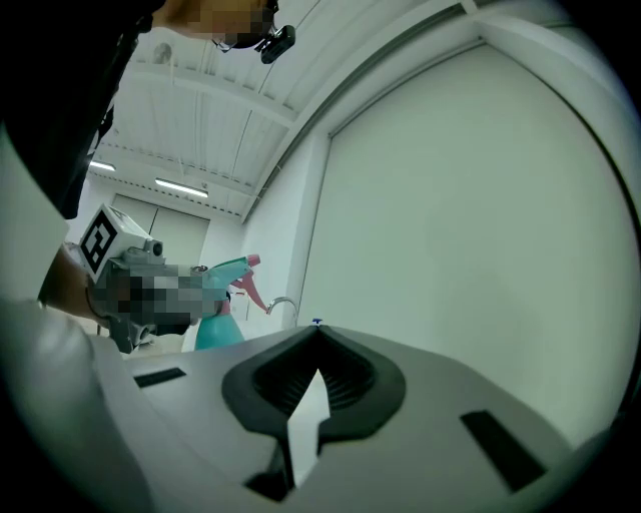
does the camera sit more than 30 in from the surface at [262, 328] yes
Figure out whether the surface at [330, 155] or the surface at [204, 263] is nearer the camera. The surface at [330, 155].
please estimate depth for the surface at [365, 138]
Round it. That's 35 in.
what is distance of the surface at [315, 199] to the camera
Round it. Depth: 43 in.
For my depth test, please say which of the surface at [378, 201] and the surface at [242, 159] is the farther object. I'd go with the surface at [242, 159].
So how far is the surface at [204, 263] from the surface at [262, 328]? Round it. Straight line: 144 in.
